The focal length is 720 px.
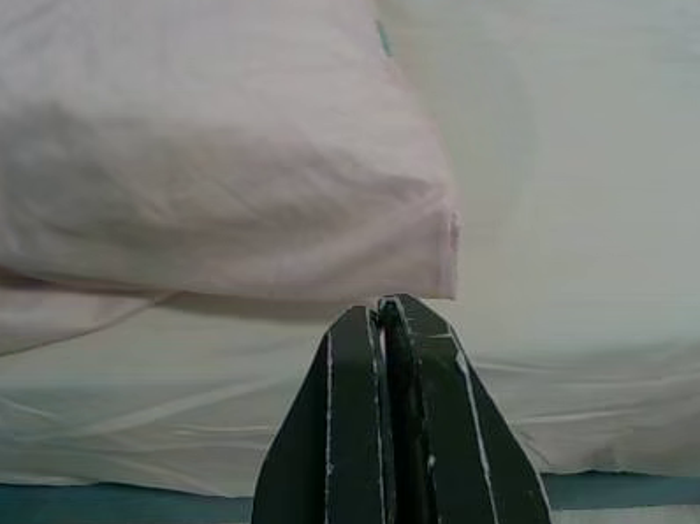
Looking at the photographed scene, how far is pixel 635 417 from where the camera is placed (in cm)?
44.0

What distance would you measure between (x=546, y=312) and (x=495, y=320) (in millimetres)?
29

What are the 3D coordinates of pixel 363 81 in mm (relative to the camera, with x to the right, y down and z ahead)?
(6, -88, 343)

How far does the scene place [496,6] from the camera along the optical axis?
19.47 inches

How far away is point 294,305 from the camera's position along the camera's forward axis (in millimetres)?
392

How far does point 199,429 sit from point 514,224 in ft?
0.727

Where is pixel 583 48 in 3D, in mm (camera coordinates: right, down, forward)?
(158, -145, 480)

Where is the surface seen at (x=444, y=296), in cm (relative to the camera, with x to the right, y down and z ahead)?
(4.7, 1.7, 35.9)

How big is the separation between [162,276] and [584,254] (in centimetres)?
23.6

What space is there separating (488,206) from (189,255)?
0.586 feet

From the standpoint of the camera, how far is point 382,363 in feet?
0.283

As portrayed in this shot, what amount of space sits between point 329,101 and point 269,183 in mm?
48

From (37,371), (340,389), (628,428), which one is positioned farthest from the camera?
(628,428)

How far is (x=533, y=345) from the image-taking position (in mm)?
395

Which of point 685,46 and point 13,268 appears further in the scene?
point 685,46

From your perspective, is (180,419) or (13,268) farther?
(180,419)

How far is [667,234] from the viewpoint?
1.376 feet

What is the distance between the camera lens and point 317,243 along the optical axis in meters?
0.338

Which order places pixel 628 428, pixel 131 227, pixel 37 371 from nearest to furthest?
pixel 131 227
pixel 37 371
pixel 628 428

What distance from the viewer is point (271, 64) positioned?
0.325m

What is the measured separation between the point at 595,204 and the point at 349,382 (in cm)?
37.6

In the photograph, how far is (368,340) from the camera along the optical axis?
0.090 metres

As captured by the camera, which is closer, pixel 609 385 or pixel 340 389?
pixel 340 389
